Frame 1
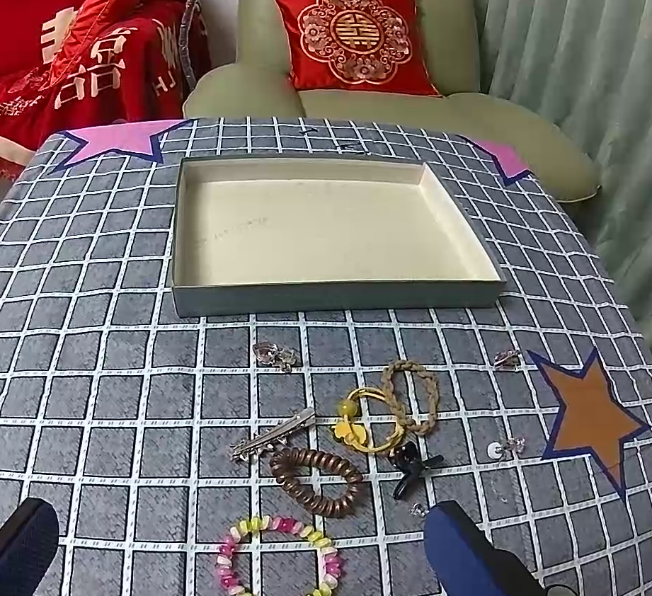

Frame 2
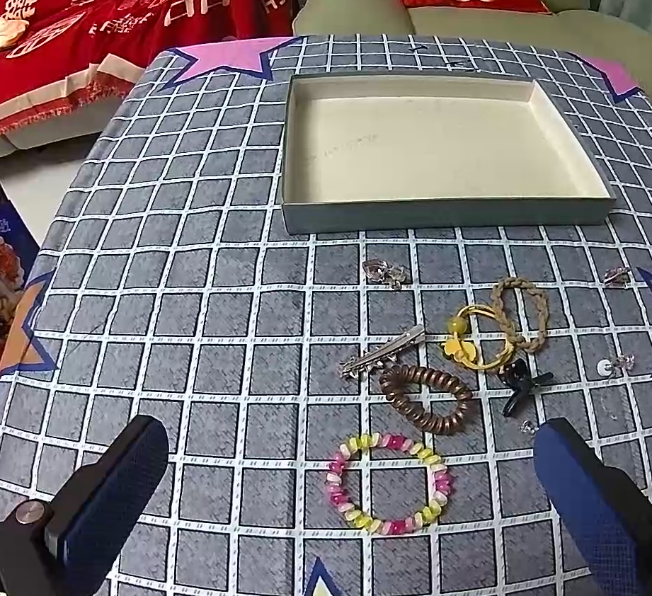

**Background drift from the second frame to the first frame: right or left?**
left

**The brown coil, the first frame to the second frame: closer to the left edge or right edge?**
right edge

